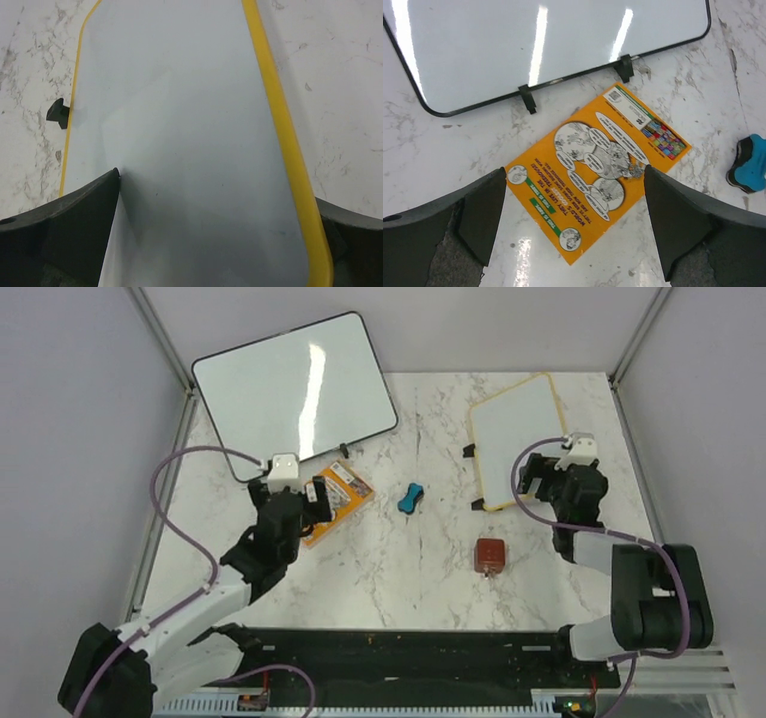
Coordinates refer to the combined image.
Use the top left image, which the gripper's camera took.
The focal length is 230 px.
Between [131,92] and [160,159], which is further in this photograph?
[131,92]

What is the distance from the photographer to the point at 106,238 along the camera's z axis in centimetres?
12.4

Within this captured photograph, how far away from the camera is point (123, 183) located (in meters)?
0.155

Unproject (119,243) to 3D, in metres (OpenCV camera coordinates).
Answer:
(-0.044, 0.062, 0.145)

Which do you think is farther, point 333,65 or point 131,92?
point 333,65

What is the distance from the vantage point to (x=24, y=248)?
0.064m

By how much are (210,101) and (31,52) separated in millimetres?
333

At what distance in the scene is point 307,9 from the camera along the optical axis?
0.307 meters

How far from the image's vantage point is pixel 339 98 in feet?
0.822

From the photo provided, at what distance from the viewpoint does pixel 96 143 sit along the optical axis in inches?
7.51

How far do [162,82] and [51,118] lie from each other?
0.502ft

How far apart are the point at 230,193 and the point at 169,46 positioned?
107 mm

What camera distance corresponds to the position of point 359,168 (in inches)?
8.67

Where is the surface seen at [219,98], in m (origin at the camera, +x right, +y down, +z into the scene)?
(0.015, -0.024, 0.123)

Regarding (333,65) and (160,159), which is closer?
(160,159)

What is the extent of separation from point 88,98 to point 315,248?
0.214m

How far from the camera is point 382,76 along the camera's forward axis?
25.6 centimetres
